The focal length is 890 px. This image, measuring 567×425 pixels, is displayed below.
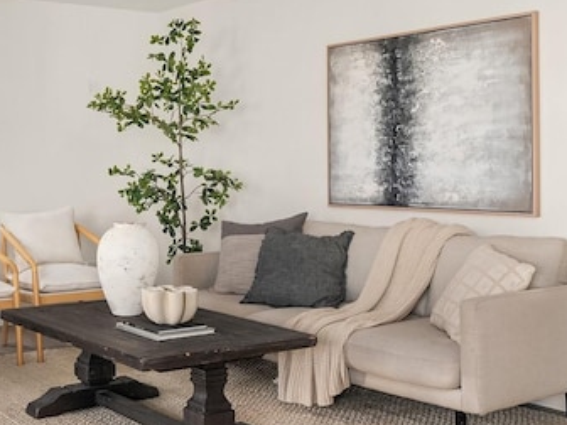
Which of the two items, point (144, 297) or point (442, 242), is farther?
point (442, 242)

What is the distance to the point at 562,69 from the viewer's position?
14.1 ft

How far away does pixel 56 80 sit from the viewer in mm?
6659

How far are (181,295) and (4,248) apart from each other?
255 centimetres

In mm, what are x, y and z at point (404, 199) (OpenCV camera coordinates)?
(671, -72, 5059)

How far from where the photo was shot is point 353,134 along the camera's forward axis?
17.5 ft

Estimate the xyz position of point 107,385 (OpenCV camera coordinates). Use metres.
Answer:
(-0.85, 0.83, 4.29)

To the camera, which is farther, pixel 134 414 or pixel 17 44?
pixel 17 44

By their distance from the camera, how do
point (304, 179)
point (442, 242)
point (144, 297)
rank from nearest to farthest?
point (144, 297) < point (442, 242) < point (304, 179)

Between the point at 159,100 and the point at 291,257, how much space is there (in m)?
2.31

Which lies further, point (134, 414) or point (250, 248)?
point (250, 248)

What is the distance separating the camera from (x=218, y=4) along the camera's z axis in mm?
6431

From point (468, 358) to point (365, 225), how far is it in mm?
1785

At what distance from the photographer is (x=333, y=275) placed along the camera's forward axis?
15.5ft

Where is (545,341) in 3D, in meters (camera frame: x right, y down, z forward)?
(1.09, 0.54, 3.83)

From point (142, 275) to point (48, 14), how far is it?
11.1 feet

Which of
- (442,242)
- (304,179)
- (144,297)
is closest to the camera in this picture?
(144,297)

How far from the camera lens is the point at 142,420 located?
3765 millimetres

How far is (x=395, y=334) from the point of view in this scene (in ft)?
13.1

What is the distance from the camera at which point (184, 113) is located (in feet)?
20.1

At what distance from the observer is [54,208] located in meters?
6.68

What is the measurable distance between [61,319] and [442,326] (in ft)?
5.61

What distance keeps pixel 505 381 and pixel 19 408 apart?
2237 mm
